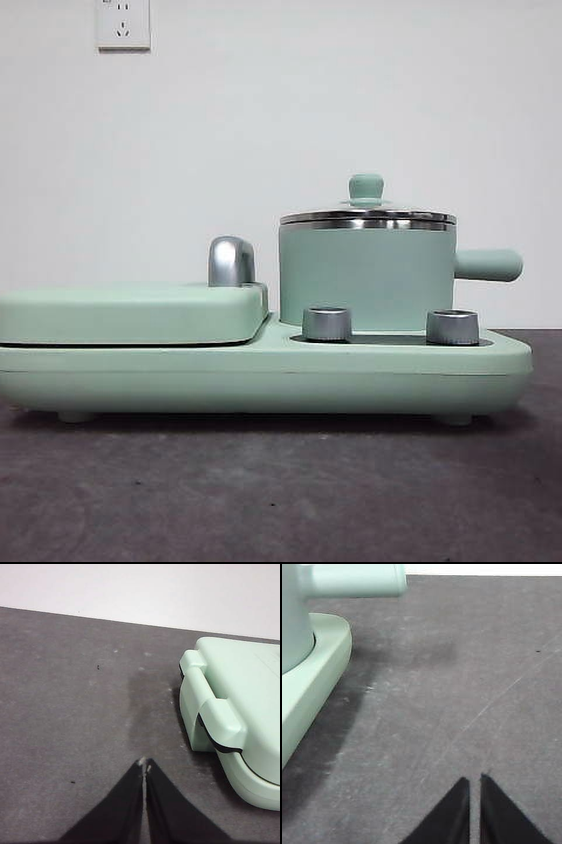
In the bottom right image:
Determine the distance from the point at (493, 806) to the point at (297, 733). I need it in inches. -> About 8.4 inches
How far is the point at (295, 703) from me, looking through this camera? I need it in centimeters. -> About 28.1 centimeters
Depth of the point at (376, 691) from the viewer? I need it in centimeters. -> About 38.7 centimeters
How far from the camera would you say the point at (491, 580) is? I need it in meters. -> About 0.655 meters
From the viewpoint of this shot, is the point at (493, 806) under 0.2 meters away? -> Yes
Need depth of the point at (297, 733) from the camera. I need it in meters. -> About 0.285 meters
